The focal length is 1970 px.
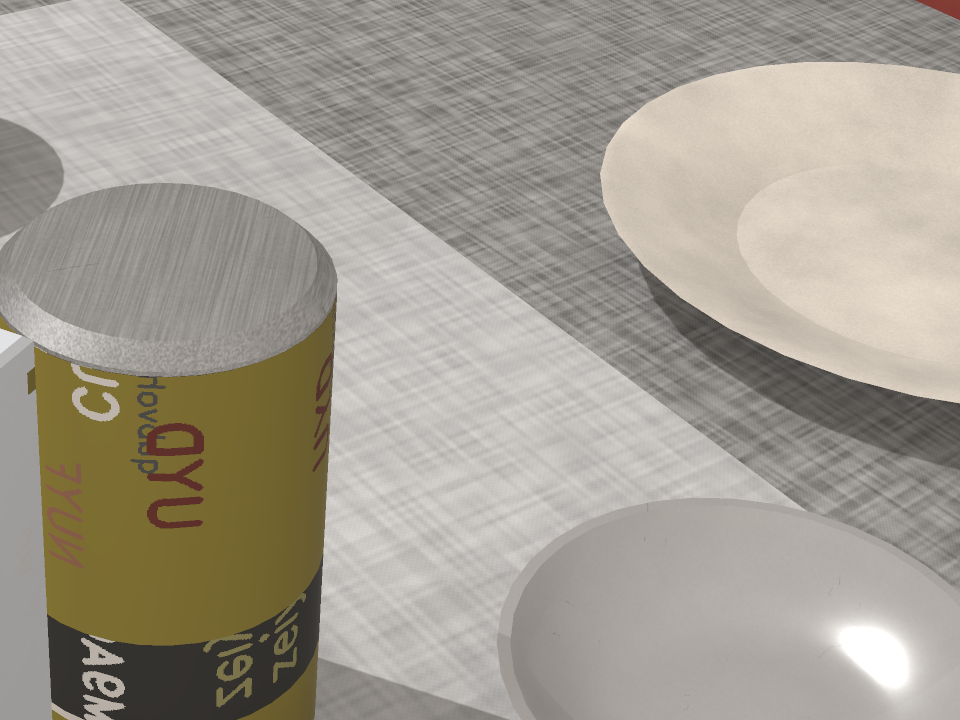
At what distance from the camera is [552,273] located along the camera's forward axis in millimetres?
621

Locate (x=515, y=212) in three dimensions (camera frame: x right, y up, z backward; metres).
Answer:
(0.012, 0.049, -0.651)

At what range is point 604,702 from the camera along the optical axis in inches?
17.95

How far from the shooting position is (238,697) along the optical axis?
404 millimetres

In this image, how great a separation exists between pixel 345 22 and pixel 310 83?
0.183ft

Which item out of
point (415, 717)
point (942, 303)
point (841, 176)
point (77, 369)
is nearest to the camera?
point (77, 369)

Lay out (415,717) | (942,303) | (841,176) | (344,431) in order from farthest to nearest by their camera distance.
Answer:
(841,176)
(942,303)
(344,431)
(415,717)

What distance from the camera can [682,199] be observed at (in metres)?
0.645

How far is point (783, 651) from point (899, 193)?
0.813 feet

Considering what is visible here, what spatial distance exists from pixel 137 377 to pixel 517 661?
127mm

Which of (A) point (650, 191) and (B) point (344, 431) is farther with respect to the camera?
(A) point (650, 191)

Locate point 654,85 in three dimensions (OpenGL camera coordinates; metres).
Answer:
(0.065, 0.103, -0.740)

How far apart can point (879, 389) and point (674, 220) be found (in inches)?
3.58

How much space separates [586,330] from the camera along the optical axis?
59.5 centimetres

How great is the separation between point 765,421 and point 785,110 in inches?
6.90

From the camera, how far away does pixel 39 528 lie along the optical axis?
21.8 centimetres

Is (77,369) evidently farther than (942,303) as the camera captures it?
No

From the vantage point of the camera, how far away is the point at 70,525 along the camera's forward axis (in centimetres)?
37.6

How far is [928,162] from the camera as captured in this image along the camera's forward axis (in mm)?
695

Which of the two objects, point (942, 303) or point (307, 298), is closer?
point (307, 298)

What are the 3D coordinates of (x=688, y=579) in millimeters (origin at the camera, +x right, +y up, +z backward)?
(51, -54, -485)

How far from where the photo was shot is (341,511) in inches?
20.19

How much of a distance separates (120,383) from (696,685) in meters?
0.175
